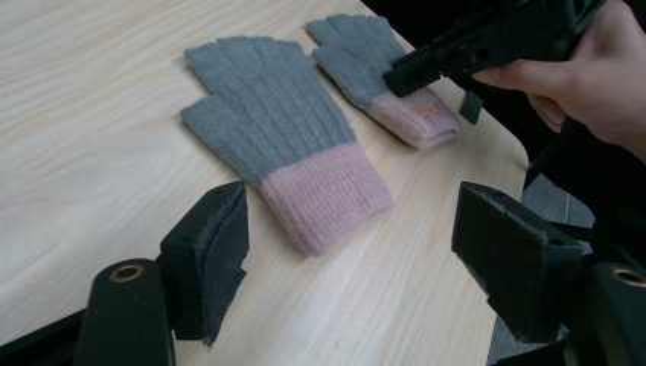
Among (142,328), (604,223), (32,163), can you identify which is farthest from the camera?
(604,223)

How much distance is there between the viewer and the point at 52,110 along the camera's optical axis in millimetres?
170

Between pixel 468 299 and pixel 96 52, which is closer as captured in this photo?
pixel 96 52

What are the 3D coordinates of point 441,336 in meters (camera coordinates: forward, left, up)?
(0.204, -0.073, -0.095)

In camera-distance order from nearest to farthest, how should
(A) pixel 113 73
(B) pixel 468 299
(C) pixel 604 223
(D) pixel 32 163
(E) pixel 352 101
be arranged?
(D) pixel 32 163 → (A) pixel 113 73 → (B) pixel 468 299 → (E) pixel 352 101 → (C) pixel 604 223

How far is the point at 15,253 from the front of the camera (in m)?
0.138

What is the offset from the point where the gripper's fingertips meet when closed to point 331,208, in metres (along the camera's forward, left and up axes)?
(0.078, 0.005, -0.007)

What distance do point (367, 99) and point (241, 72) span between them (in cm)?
9.8

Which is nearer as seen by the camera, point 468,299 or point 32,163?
point 32,163

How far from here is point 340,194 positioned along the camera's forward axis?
0.200 meters

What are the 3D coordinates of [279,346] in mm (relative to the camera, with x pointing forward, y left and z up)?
(164, 22, -81)

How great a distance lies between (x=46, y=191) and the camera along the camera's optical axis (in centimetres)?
15.2

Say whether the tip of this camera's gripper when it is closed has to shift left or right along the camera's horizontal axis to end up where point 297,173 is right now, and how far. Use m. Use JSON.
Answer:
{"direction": "left", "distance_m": 0.024}

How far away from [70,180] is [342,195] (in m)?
0.140

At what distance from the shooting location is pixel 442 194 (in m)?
0.264

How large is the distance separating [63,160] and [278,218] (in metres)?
0.110

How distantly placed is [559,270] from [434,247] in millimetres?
172

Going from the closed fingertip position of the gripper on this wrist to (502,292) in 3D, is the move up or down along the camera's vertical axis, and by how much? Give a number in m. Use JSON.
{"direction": "down", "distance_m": 0.019}

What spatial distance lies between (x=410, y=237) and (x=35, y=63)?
0.244 m

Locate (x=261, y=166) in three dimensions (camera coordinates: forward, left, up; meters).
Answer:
(0.188, 0.035, 0.009)

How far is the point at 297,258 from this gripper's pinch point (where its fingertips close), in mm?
87

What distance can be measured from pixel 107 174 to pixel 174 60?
91 millimetres

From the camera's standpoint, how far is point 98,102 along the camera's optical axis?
0.181 meters

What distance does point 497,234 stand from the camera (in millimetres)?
82

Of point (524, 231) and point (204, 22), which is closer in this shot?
point (524, 231)

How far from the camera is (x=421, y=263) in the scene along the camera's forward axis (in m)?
0.224

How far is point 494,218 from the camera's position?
0.274ft
